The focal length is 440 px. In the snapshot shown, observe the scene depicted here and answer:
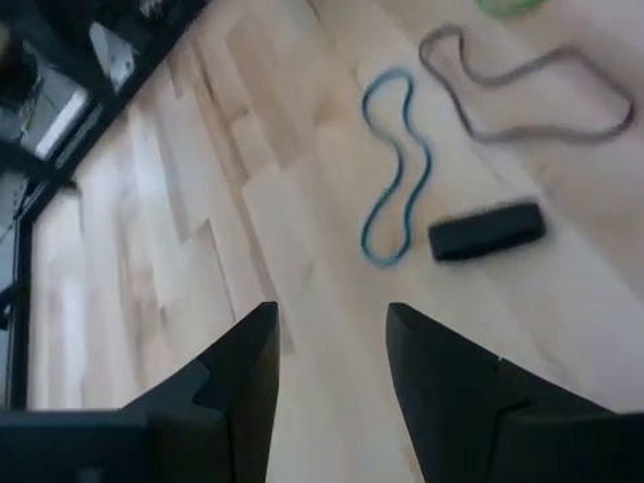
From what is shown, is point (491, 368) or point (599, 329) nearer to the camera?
point (491, 368)

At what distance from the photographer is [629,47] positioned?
0.227 meters

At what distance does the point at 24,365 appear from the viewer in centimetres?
53.2

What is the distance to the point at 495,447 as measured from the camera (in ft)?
0.200

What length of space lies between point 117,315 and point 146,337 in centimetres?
6.4

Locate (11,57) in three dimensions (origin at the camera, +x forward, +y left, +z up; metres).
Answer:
(0.213, 0.160, 0.095)

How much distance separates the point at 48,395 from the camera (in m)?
0.479

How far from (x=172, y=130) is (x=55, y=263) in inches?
10.34

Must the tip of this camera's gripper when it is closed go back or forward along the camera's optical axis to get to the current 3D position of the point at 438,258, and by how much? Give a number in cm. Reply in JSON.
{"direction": "forward", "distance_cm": 12.7}

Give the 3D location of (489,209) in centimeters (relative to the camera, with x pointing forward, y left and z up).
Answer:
(23.1, -8.6, 1.6)

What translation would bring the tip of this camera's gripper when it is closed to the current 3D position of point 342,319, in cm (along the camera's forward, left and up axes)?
(17.0, -1.0, -3.0)

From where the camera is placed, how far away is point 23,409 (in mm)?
500

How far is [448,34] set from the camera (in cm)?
29.4

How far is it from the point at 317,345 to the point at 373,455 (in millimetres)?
74

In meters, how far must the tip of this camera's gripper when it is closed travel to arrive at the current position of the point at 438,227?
0.146

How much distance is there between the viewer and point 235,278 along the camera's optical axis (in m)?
0.350

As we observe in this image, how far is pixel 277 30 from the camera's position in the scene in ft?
1.352

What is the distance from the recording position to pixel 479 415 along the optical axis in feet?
0.211

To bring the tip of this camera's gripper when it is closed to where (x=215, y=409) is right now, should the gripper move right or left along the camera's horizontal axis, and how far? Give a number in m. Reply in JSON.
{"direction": "left", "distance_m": 0.017}

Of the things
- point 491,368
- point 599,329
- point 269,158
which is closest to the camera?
point 491,368

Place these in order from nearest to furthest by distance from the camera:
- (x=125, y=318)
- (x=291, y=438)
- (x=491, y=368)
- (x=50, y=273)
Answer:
(x=491, y=368)
(x=291, y=438)
(x=125, y=318)
(x=50, y=273)

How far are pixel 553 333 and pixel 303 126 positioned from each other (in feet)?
0.763

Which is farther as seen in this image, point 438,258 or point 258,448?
point 438,258

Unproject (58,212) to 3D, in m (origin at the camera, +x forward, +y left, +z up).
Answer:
(0.605, 0.384, 0.042)

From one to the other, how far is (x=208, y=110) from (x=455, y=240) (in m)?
0.313

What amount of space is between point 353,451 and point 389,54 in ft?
0.879

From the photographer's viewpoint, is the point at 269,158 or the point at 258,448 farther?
the point at 269,158
